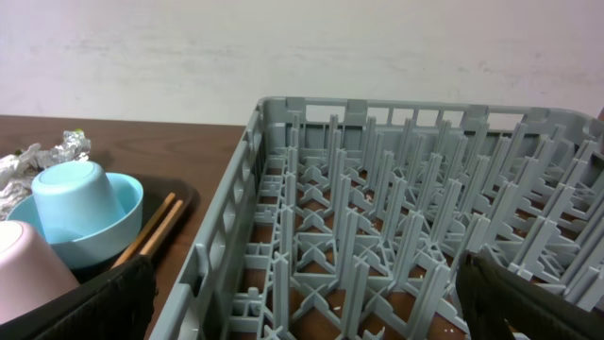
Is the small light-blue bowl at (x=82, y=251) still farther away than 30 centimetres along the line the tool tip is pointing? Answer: No.
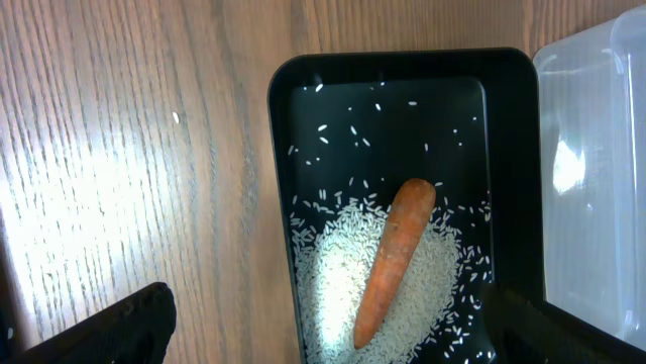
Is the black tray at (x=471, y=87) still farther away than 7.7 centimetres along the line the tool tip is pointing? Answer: Yes.
